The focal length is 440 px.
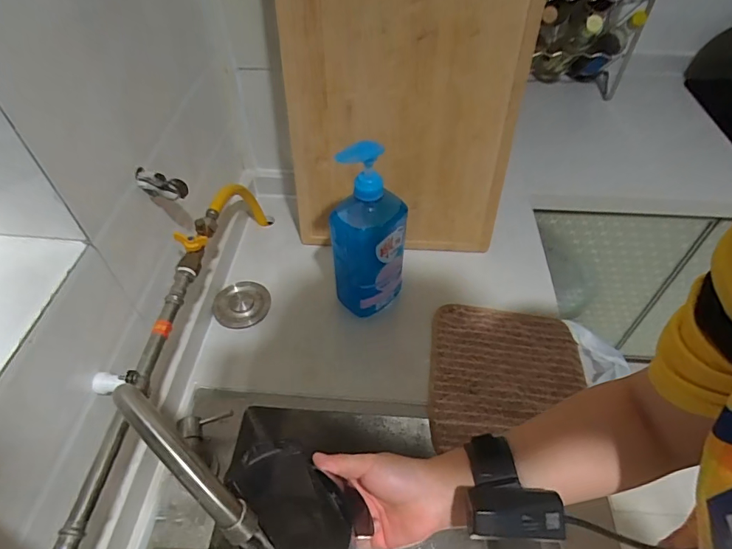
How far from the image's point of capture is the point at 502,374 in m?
0.60

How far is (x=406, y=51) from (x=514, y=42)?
5.12 inches

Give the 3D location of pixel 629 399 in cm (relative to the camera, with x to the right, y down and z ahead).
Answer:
(22.5, 10.7, 37.7)

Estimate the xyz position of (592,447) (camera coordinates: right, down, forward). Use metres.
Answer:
(0.189, 0.144, 0.368)

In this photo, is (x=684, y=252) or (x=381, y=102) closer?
(x=381, y=102)

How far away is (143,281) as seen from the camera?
0.59 meters

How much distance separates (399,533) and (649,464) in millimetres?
211

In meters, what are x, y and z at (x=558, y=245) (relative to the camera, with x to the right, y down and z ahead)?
(0.432, -0.065, 0.989)

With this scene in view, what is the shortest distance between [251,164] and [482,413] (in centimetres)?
55.6

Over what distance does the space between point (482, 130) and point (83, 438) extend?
23.05 inches

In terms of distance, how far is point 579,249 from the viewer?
3.257ft

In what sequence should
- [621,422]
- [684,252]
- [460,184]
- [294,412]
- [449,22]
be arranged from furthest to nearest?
[684,252] > [460,184] > [294,412] > [449,22] > [621,422]

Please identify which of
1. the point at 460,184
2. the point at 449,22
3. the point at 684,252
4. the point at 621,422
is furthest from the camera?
the point at 684,252

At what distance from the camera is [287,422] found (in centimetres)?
59.1

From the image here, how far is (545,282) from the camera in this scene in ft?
3.08

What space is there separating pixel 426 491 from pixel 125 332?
35.1cm

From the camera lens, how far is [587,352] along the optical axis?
110.5cm

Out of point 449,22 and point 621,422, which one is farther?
point 449,22

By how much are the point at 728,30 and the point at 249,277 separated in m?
1.23

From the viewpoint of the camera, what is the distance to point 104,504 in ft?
1.47

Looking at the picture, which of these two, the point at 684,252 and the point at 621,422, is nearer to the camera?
the point at 621,422

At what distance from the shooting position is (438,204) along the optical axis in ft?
2.24

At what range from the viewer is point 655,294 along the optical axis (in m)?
1.06
